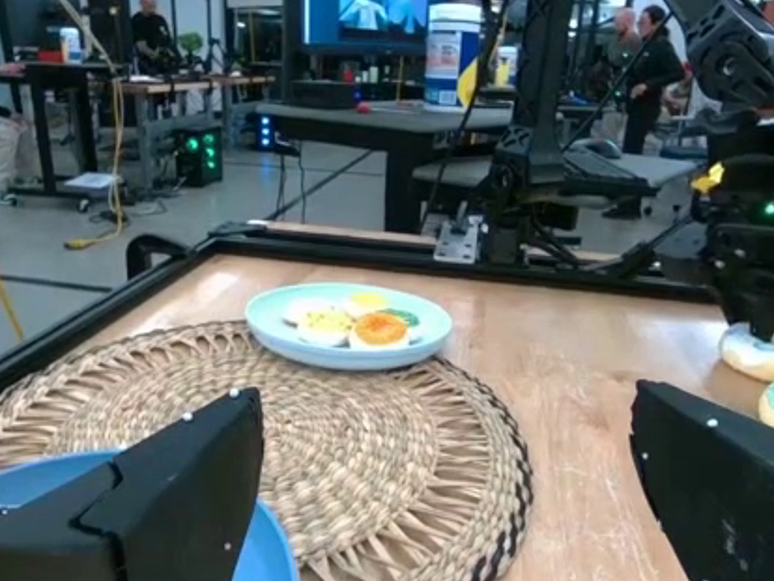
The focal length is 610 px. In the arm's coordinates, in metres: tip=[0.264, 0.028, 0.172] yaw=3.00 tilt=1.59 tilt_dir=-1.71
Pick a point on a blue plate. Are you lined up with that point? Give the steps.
Blue plate: pixel (275, 333)
Where the gripper would land if it went straight down: below the picture
Gap right in the picture ≈ -0.097 m
Gap up in the picture ≈ 0.381 m
Picture right, in the arm's axes = (cos(yaw), sin(yaw)) = (cos(3.00), sin(3.00)) = (-0.990, 0.141)
Picture up, in the arm's axes = (-sin(yaw), cos(yaw)) = (-0.141, -0.990)
Move = gap right × picture right + gap up × picture up = -0.097 × (-0.990, 0.141) + 0.381 × (-0.141, -0.990) = (0.042, -0.391) m
New position = tip + move = (0.264, 0.028) + (0.042, -0.391) = (0.306, -0.363) m
Distance to move = √(0.042² + (-0.391)²) = 0.393 m
Lined up (within 0.02 m)? 0.393 ≥ 0.02, so no
